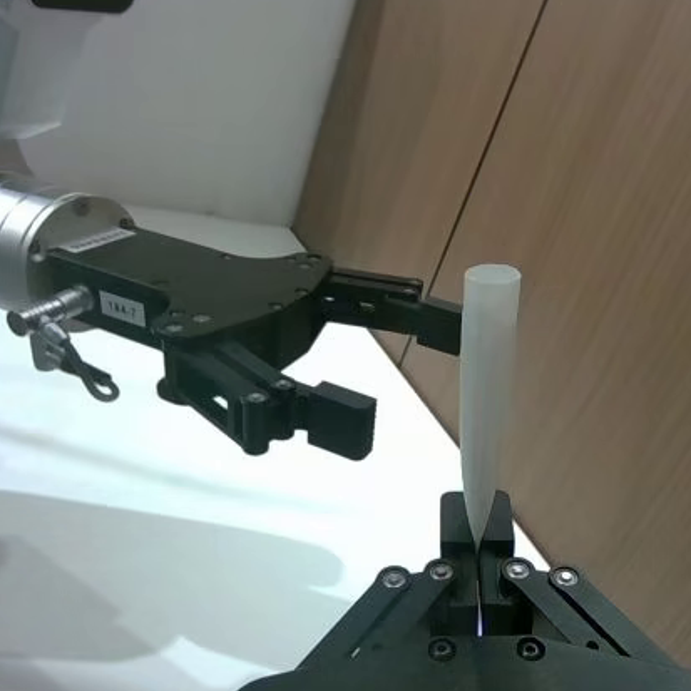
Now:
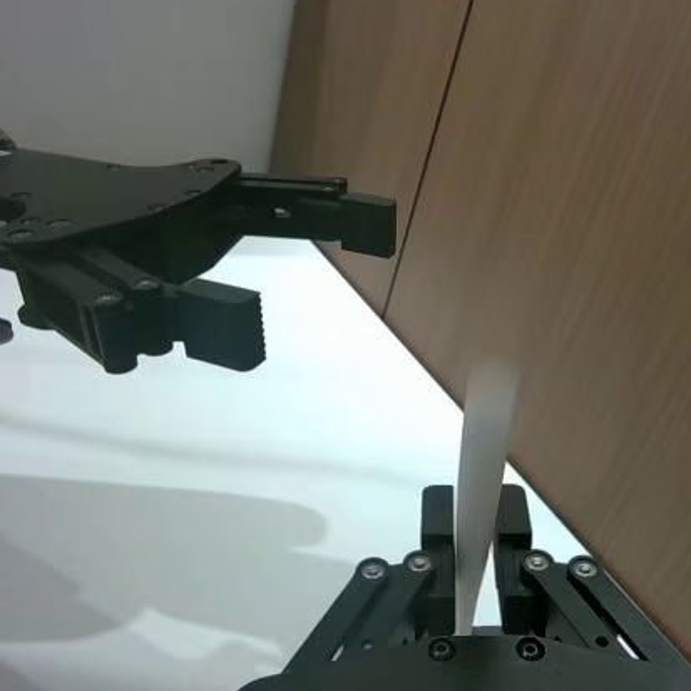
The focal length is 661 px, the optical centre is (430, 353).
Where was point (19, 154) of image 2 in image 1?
[142, 235]
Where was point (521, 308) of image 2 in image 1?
[536, 374]
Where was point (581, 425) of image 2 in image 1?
[586, 490]
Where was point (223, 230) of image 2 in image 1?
[314, 318]
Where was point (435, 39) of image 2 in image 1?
[473, 116]
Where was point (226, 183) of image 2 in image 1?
[323, 280]
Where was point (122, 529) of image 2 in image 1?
[157, 558]
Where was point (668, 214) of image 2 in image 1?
[681, 306]
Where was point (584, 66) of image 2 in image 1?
[613, 162]
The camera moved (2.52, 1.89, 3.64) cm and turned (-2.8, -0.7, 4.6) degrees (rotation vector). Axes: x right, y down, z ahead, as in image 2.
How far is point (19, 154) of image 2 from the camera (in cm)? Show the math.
Same point in image 1: (142, 235)
Lens distortion: small
Without the rotation = (142, 235) rotated by (2.8, 0.7, -4.6) degrees = (139, 225)
Parallax in x = 139 − 19 = 120 px
Pixels from centre = 139 − 430 = -291 px
Depth = (focal length × move right − pixels from centre × move ahead) ÷ parallax = (661 × 2.52 − (-291) × 3.64) ÷ 120 = (1665.72 − (-1059.24)) ÷ 120 = 2724.96 ÷ 120 = 22.7 cm
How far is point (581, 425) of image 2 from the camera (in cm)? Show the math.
Same point in image 1: (586, 490)
Lens distortion: small
Without the rotation = (586, 490) rotated by (2.8, 0.7, -4.6) degrees = (602, 444)
Parallax in x = 602 − 581 = 21 px
Pixels from centre = 602 − 430 = 172 px
Depth = (focal length × move right − pixels from centre × move ahead) ÷ parallax = (661 × 2.52 − 172 × 3.64) ÷ 21 = (1665.72 − 626.08) ÷ 21 = 1039.64 ÷ 21 = 49.5 cm
